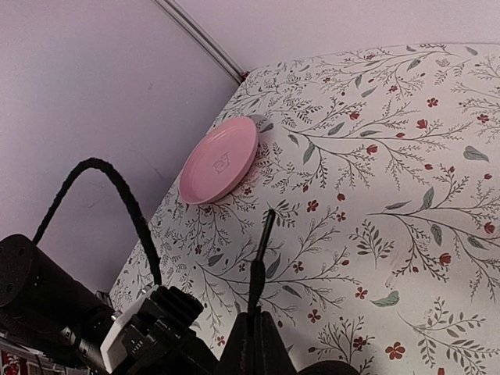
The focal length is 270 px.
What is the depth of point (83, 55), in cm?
48.2
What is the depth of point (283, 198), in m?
0.366
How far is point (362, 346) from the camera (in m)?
0.200
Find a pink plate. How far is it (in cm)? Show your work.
Location: (221, 159)
Opposite edges: (185, 201), (253, 123)
Apparent size = sqrt((253 - 185)**2 + (201 - 123)**2) = 103 px
Real size ~ 19.3 cm
Distance from the camera = focal length * real size / apparent size = 270 * 19.3 / 103 = 50.6 cm
